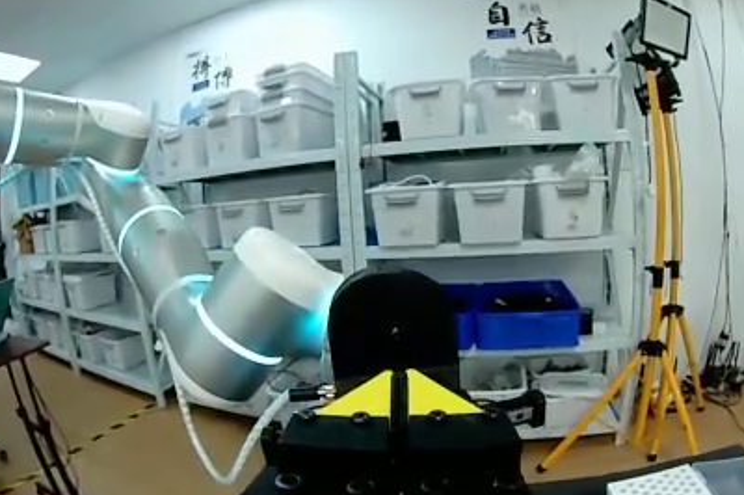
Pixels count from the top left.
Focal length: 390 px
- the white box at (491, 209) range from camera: 1.40 metres
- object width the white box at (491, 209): 0.24 metres
